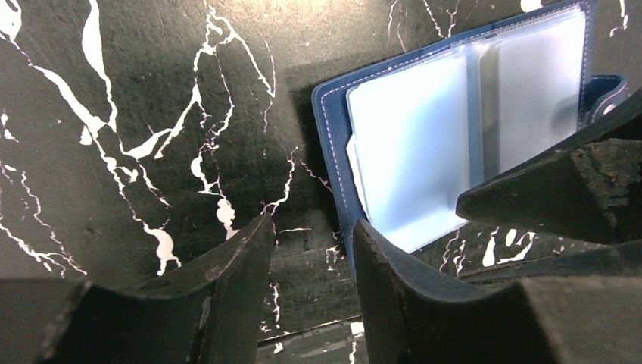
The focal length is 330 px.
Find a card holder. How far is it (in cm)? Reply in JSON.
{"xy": [435, 117], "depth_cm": 15.8}
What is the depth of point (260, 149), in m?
0.15
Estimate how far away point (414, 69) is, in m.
0.15
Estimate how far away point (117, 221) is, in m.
0.15
